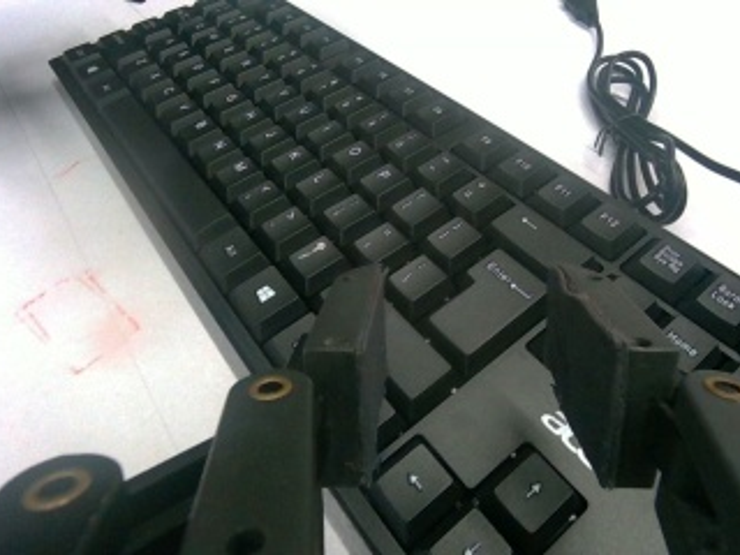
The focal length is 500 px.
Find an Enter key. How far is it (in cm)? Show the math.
Pixel: (496, 311)
Edges: (465, 290), (514, 339)
Size in pixels = sqrt((514 - 465)^2 + (339 - 290)^2) = 69 px
True size ≈ 2.0 cm
Depth = focal length * true size / size in pixels = 500 * 2.0 / 69 = 14.5 cm
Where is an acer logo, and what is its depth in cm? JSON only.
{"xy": [546, 419], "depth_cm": 12.6}
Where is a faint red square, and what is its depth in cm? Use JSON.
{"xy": [75, 317], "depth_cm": 17.5}
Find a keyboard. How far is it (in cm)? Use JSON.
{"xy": [306, 165], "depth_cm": 18.9}
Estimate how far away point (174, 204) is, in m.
0.18
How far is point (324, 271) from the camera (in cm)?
15.6
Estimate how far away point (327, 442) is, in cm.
7.4
